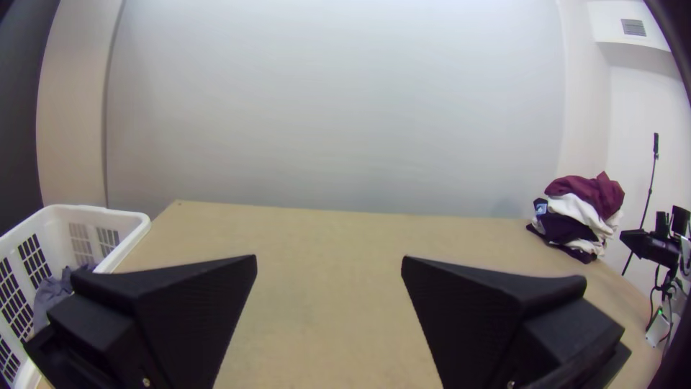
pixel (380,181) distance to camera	0.719 m.
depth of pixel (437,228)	0.496 m.
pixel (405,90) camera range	0.634 m.
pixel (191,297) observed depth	0.057 m.
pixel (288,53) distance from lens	0.563 m.
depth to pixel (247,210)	0.445 m.
